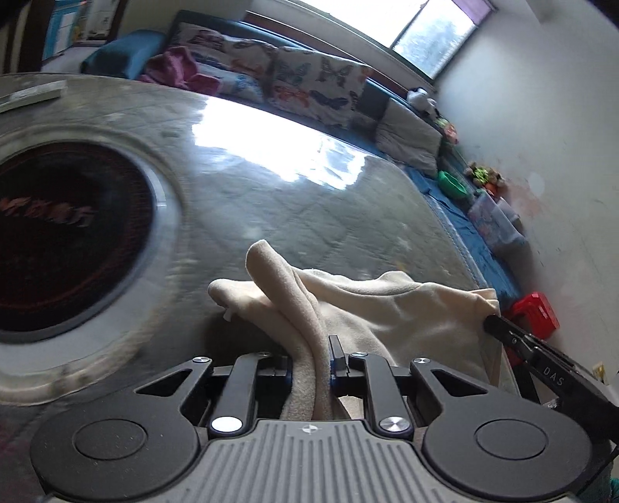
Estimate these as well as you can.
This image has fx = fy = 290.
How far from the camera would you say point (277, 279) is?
13.1 cm
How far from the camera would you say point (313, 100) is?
151.8 cm
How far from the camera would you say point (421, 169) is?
191.3 cm
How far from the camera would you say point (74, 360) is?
12.4 cm
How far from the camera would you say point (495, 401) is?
6.3 cm
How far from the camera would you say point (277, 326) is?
13.4 cm
